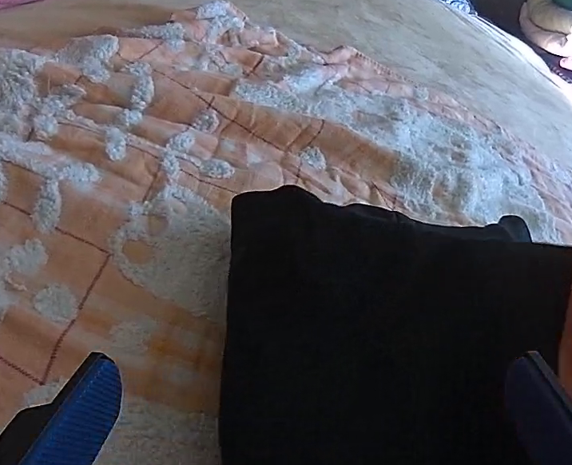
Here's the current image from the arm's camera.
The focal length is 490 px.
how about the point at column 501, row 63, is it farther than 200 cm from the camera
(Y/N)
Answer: N.
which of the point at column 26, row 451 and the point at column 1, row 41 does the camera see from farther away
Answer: point at column 1, row 41
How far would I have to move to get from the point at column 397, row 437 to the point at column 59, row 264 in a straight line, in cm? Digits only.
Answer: 15.9
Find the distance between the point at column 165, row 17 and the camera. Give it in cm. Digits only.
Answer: 48.2
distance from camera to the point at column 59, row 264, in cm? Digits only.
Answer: 20.6
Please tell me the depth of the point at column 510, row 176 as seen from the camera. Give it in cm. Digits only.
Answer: 50.3
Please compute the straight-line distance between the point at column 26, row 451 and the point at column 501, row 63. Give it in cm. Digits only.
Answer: 125.3
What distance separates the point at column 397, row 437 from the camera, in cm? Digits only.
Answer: 15.4
